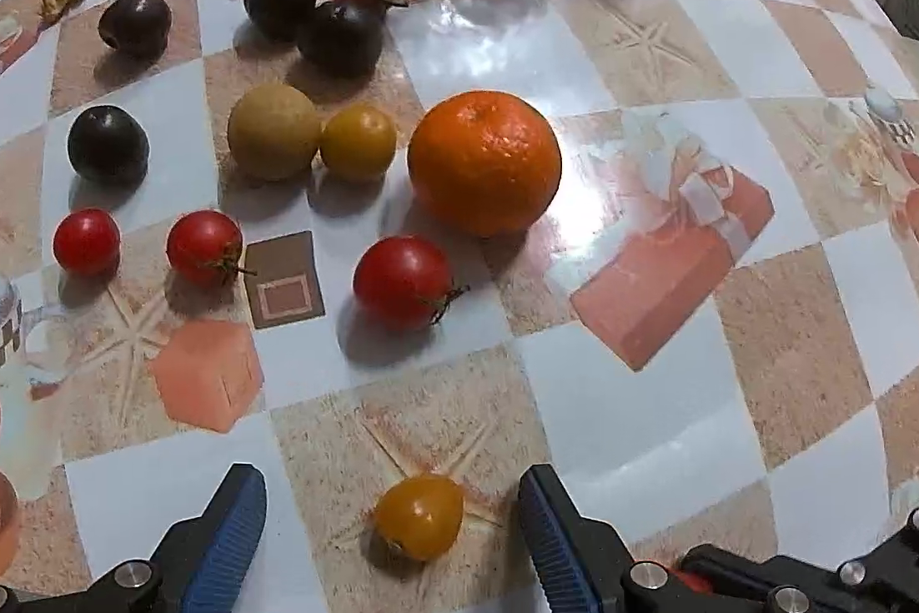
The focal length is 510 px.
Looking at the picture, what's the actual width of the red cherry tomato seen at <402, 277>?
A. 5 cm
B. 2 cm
B
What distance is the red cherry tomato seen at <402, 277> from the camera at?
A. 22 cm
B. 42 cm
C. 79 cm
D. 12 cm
D
